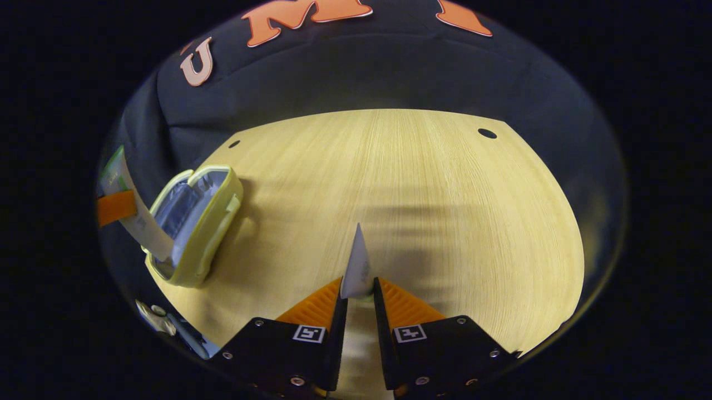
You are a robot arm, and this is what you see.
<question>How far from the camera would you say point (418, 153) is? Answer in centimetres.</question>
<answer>33 centimetres.</answer>
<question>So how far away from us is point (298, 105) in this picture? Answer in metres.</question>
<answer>0.51 metres.</answer>
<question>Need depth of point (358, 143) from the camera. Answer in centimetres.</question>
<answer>38 centimetres.</answer>
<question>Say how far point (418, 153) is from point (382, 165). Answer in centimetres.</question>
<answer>8 centimetres.</answer>
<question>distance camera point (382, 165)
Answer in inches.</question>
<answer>13 inches.</answer>
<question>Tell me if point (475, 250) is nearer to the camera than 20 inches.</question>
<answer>Yes.</answer>
